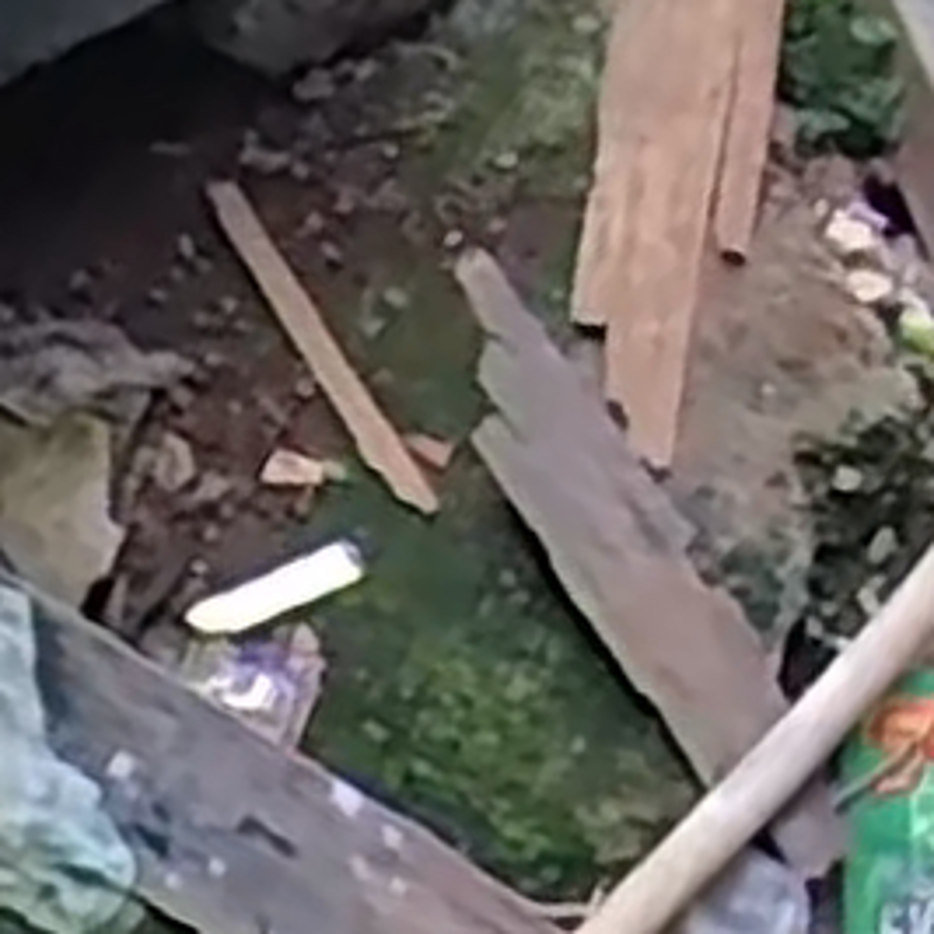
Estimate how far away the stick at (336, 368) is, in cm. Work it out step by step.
Endpoints: (209, 182), (425, 514)
Real size ≈ 13.6 cm
Size in the image = √((425 - 209)² + (514 - 182)²) = 396 px
Focal length ≈ 2340 px
Depth = focal length · real size / size in the image = 2340 · 13.6 / 396 = 80.4 cm
